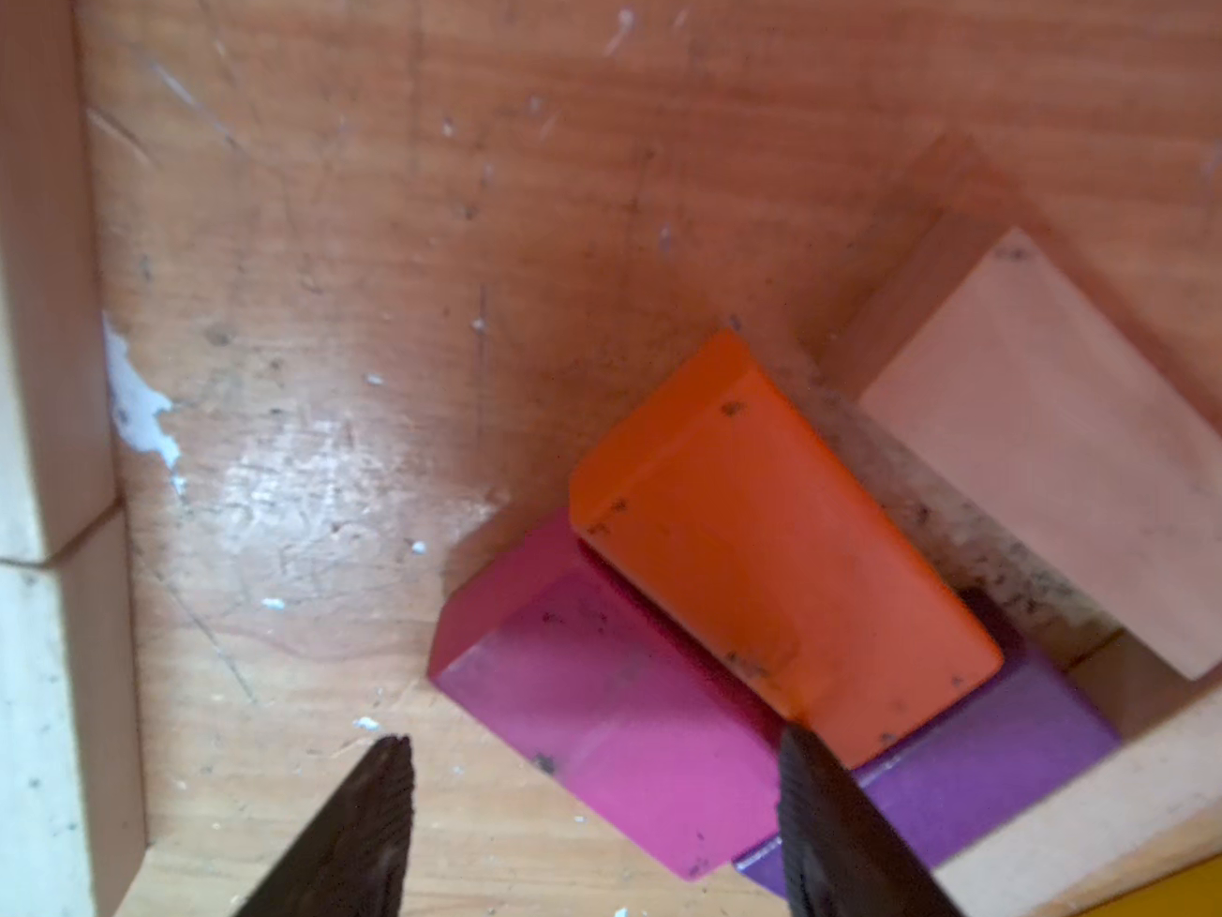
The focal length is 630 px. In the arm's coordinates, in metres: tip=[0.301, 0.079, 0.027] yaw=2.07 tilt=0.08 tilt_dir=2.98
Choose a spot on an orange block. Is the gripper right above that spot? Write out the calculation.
Orange block: pixel (777, 545)
Going straight down, the gripper lands at: (601, 771)
Error right in the picture ≈ 0.022 m
Error up in the picture ≈ 0.038 m
Picture right, in the arm's axes = (cos(yaw), sin(yaw)) = (cos(2.07), sin(2.07)) = (-0.479, 0.878)
Picture up, in the arm's axes = (-sin(yaw), cos(yaw)) = (-0.878, -0.479)
Move = error right × picture right + error up × picture up = 0.022 × (-0.479, 0.878) + 0.038 × (-0.878, -0.479) = (-0.044, 0.001) m
Goal = tip + move = (0.301, 0.079) + (-0.044, 0.001) = (0.257, 0.080) m
Length of the move = √((-0.044)² + 0.001²) = 0.044 m
Lined up (within 0.02 m)? 0.044 ≥ 0.02, so no
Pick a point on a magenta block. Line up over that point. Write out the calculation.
Magenta block: pixel (573, 690)
Going straight down, the gripper lands at: (601, 771)
Error right in the picture ≈ -0.005 m
Error up in the picture ≈ 0.016 m
Picture right, in the arm's axes = (cos(yaw), sin(yaw)) = (cos(2.07), sin(2.07)) = (-0.479, 0.878)
Picture up, in the arm's axes = (-sin(yaw), cos(yaw)) = (-0.878, -0.479)
Move = error right × picture right + error up × picture up = -0.005 × (-0.479, 0.878) + 0.016 × (-0.878, -0.479) = (-0.012, -0.012) m
Goal = tip + move = (0.301, 0.079) + (-0.012, -0.012) = (0.289, 0.067) m
Length of the move = √((-0.012)² + (-0.012)²) = 0.017 m
Lined up before moving (within 0.02 m)? 0.017 < 0.02, so yes
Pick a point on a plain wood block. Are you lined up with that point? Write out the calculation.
Plain wood block: pixel (1078, 457)
Going straight down, the gripper lands at: (601, 771)
Error right in the picture ≈ 0.059 m
Error up in the picture ≈ 0.048 m
Picture right, in the arm's axes = (cos(yaw), sin(yaw)) = (cos(2.07), sin(2.07)) = (-0.479, 0.878)
Picture up, in the arm's axes = (-sin(yaw), cos(yaw)) = (-0.878, -0.479)
Move = error right × picture right + error up × picture up = 0.059 × (-0.479, 0.878) + 0.048 × (-0.878, -0.479) = (-0.070, 0.029) m
Goal = tip + move = (0.301, 0.079) + (-0.070, 0.029) = (0.231, 0.108) m
Length of the move = √((-0.070)² + 0.029²) = 0.076 m
Lined up (within 0.02 m)? 0.076 ≥ 0.02, so no
